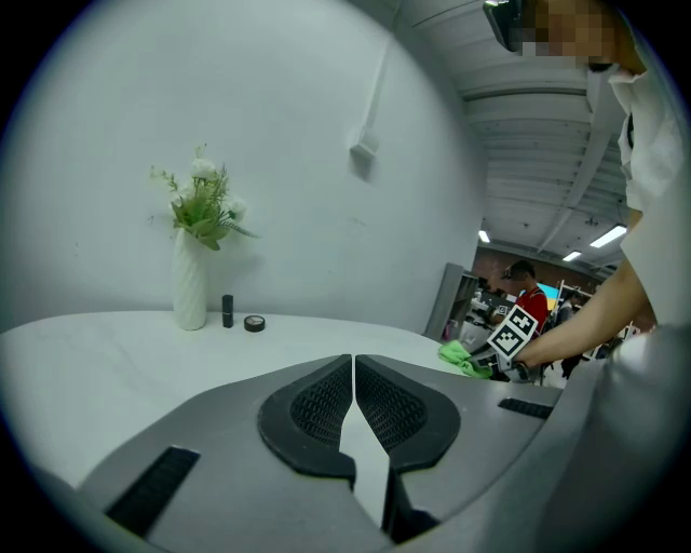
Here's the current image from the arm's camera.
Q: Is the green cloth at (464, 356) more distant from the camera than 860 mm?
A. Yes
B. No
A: B. No
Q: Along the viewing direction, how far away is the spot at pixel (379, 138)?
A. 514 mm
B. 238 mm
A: A. 514 mm
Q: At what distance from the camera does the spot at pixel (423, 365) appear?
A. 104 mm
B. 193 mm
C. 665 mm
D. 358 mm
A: D. 358 mm
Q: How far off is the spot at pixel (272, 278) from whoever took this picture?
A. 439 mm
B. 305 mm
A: A. 439 mm
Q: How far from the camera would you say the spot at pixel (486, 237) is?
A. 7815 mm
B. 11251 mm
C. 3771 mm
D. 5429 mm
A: C. 3771 mm
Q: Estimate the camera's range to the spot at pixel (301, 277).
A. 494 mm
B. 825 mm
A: A. 494 mm
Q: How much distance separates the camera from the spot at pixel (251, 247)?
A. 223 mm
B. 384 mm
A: B. 384 mm
